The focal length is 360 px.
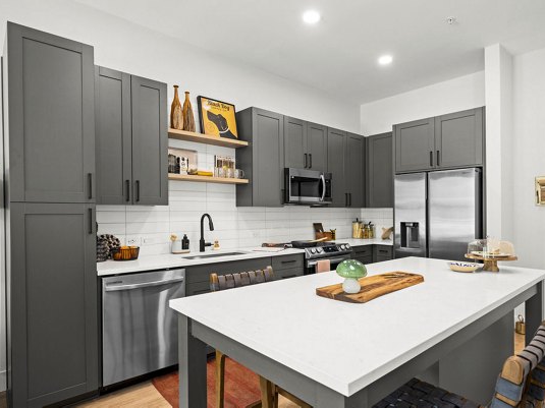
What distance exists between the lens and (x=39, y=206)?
229 centimetres

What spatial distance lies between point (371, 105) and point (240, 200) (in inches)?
114

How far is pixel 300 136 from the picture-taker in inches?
171

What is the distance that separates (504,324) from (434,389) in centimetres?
103

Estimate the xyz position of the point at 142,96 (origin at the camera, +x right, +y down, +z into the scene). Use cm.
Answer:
(-109, -90, 303)

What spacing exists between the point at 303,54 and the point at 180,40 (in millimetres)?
1288

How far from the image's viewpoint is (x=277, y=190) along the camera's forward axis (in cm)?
410

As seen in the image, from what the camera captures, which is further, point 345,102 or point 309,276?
point 345,102

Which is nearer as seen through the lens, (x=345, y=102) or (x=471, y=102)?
(x=471, y=102)

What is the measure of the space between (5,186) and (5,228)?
0.93ft

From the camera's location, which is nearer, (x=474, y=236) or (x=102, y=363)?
(x=102, y=363)

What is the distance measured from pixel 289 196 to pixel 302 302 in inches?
102

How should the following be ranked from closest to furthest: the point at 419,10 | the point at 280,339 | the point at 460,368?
the point at 280,339, the point at 460,368, the point at 419,10

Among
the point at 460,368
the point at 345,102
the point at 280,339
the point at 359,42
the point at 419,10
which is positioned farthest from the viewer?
the point at 345,102

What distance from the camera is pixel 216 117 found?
3809mm

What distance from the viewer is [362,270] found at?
1.63 metres

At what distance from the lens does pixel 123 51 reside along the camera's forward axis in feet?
10.8

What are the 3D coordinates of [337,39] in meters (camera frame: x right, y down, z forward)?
(0.65, -1.64, 3.56)

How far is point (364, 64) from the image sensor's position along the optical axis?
418 cm

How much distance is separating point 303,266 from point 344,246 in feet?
2.20

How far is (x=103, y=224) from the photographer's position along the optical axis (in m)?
3.07

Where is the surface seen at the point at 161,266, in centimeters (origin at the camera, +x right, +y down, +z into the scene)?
(-84, 47, 275)

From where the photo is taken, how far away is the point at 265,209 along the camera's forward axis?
4.38 m
